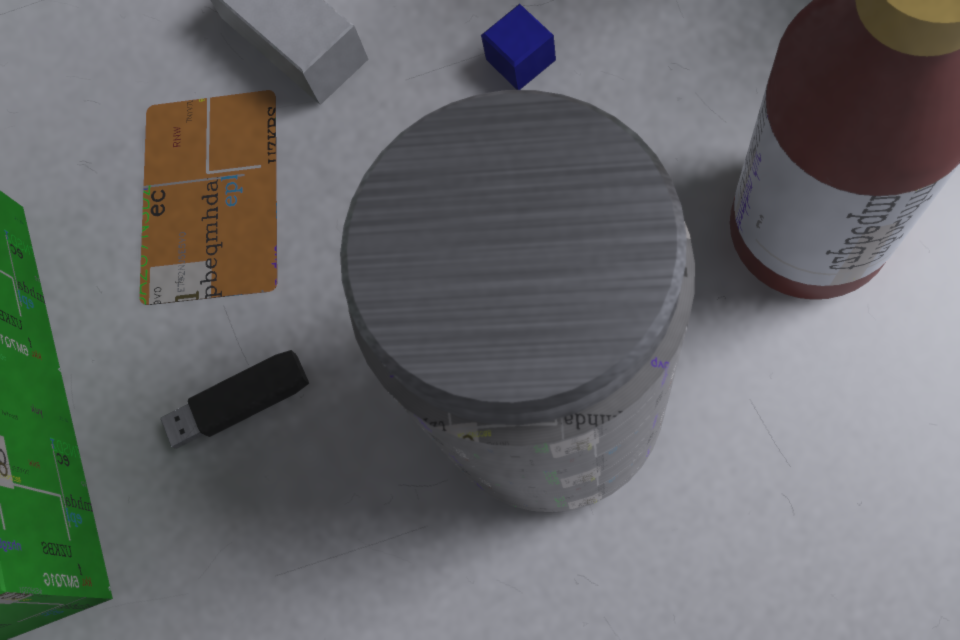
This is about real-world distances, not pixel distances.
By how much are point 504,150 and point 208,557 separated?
8.11 inches

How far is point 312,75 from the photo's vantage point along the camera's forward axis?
1.239 ft

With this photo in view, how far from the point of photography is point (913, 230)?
0.351 m

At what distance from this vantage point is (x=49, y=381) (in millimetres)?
362

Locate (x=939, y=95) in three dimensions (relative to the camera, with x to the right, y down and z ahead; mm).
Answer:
(109, -53, 236)

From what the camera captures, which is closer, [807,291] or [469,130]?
[469,130]

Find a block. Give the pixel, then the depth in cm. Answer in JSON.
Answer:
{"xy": [519, 47], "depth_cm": 37.0}

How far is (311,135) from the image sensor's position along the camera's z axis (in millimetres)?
392

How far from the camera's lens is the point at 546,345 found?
0.198m

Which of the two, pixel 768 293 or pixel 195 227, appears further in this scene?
pixel 195 227

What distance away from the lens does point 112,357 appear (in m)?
0.374

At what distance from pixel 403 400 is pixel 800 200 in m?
0.137

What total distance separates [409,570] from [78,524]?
0.115 meters

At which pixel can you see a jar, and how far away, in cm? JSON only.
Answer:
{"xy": [523, 291], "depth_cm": 20.2}

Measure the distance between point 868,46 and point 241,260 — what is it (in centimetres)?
23.7

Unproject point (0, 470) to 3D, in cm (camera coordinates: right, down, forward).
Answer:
(-14.8, 4.6, 30.6)

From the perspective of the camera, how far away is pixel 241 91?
402 millimetres

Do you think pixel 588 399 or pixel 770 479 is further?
pixel 770 479

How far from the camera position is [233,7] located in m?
0.384
